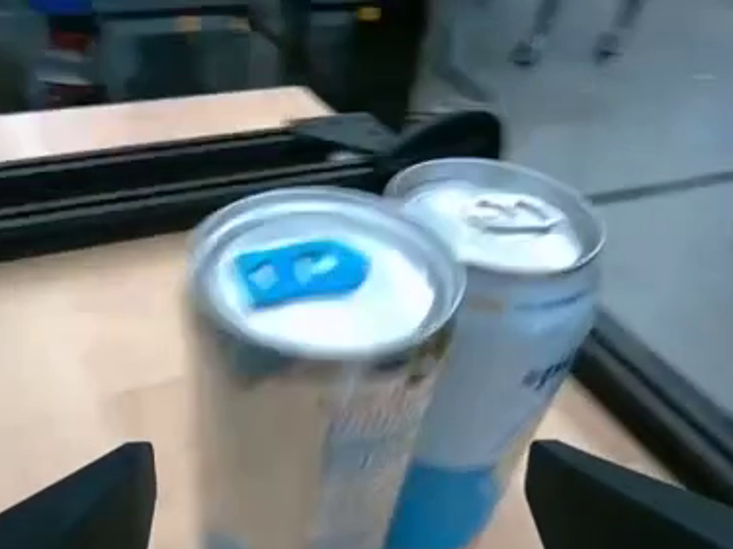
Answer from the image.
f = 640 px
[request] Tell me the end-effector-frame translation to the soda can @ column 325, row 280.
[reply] Left 0.2 centimeters, up 2.8 centimeters and forward 1.8 centimeters.
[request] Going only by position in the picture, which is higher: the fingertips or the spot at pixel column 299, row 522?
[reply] The fingertips.
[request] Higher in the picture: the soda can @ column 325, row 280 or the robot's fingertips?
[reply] The soda can @ column 325, row 280.
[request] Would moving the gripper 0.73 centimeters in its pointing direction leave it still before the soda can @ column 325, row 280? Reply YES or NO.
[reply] YES.
